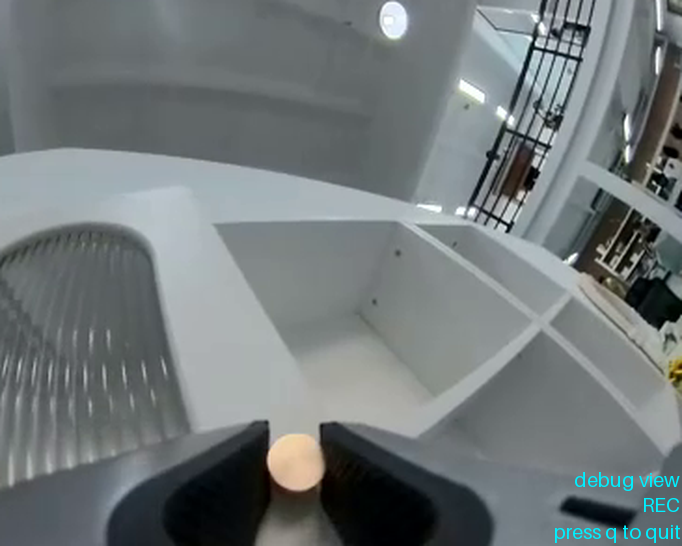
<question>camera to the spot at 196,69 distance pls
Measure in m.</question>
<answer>2.96</answer>
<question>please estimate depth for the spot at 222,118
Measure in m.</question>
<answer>3.51</answer>
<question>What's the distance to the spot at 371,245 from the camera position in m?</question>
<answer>0.56</answer>
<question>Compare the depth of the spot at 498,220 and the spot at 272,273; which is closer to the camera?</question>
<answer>spot at 272,273</answer>
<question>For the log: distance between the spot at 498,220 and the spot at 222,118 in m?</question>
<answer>4.46</answer>
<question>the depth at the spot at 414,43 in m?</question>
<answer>4.04</answer>
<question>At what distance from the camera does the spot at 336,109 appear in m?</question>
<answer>4.34</answer>
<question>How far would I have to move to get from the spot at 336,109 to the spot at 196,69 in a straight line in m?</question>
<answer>2.25</answer>
